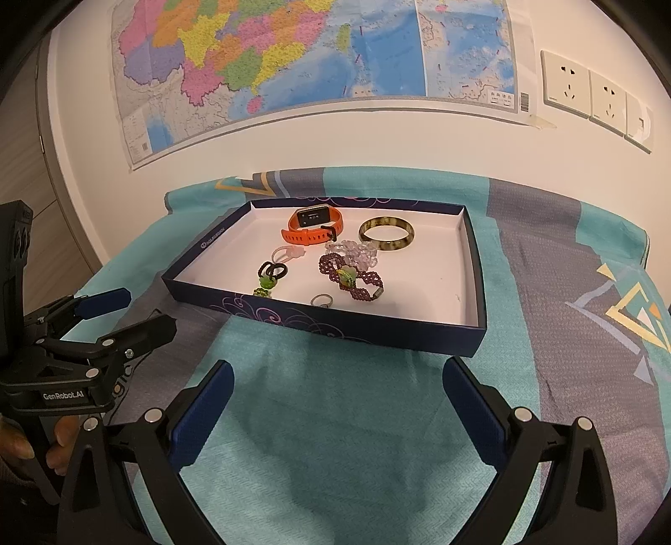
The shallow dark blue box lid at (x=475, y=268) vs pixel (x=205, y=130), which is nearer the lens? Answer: The closer one is the shallow dark blue box lid at (x=475, y=268).
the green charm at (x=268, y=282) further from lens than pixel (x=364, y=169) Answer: No.
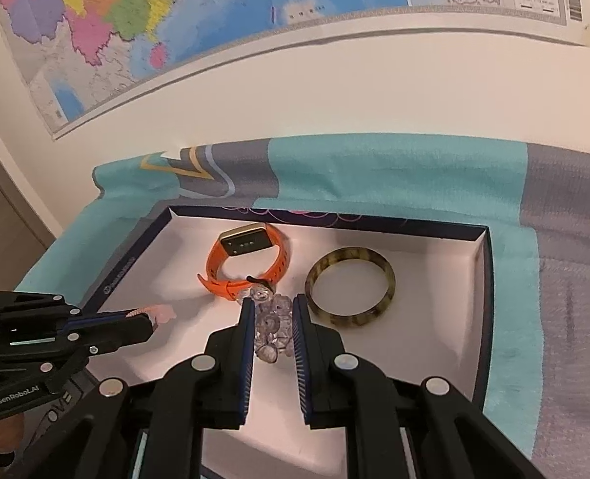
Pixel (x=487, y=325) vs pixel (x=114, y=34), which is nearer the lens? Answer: The closer one is pixel (x=487, y=325).
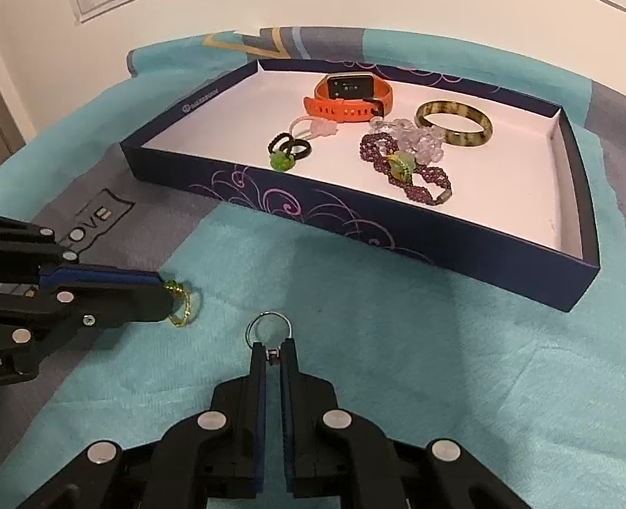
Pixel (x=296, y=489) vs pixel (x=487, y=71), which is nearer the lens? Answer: The closer one is pixel (x=296, y=489).
